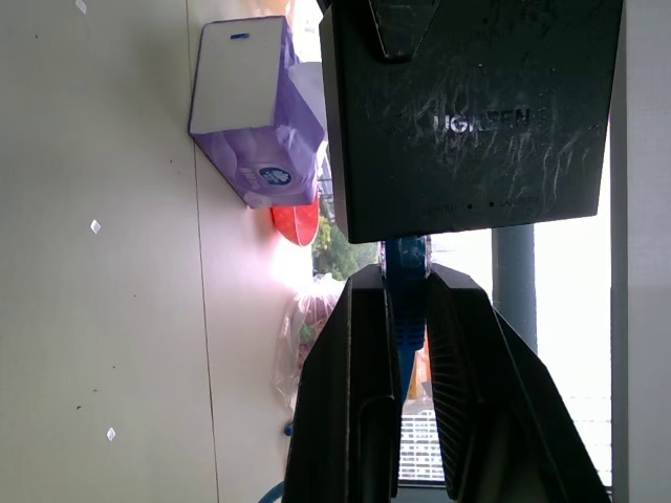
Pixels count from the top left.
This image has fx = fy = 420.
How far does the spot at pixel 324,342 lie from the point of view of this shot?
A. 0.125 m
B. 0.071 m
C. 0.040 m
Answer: B
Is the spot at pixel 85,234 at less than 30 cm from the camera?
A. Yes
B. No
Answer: A
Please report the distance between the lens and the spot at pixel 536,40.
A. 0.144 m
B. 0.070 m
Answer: B
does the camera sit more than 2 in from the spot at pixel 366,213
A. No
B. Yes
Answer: B
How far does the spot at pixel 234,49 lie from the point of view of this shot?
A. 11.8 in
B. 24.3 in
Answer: A
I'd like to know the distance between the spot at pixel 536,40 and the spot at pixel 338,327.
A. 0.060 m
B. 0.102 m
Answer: A
